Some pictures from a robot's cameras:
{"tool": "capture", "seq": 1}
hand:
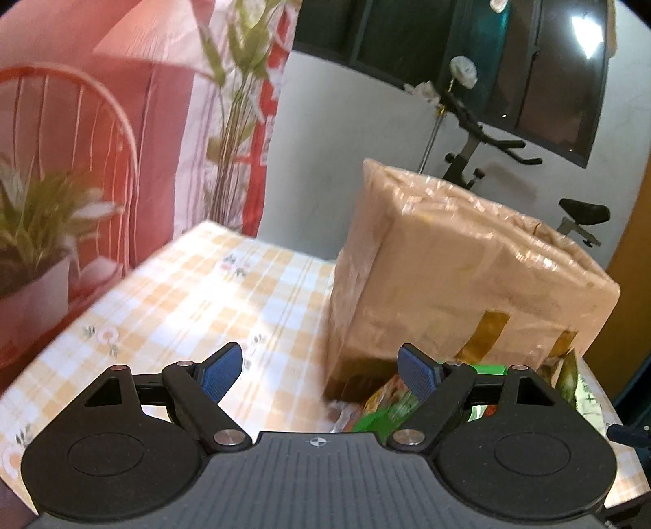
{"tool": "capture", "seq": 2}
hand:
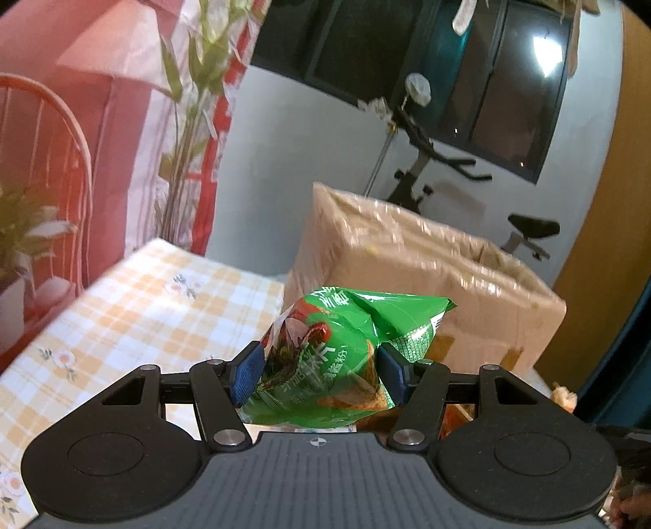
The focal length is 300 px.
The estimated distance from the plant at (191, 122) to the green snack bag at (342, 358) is 0.65 meters.
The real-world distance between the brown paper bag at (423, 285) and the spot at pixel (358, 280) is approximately 0.05 meters.
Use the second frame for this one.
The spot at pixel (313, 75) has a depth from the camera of 1.25 meters.
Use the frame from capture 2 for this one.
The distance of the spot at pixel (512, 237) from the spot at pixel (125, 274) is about 1.30 meters.
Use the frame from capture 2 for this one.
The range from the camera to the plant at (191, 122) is 0.57 meters.
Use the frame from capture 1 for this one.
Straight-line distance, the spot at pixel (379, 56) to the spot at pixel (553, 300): 1.57 meters.
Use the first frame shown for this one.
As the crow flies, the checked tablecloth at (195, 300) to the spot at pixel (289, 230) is 1.03 meters.
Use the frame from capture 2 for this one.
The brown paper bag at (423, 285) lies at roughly 0.23 meters from the camera.
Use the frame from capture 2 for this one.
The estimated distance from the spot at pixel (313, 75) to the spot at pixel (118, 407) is 1.56 meters.
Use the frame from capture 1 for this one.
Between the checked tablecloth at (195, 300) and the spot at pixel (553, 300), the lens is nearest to the spot at pixel (553, 300).
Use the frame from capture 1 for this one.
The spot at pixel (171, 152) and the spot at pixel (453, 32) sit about 1.92 meters from each other.
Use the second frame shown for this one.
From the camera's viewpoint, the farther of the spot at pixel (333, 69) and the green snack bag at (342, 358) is the spot at pixel (333, 69).
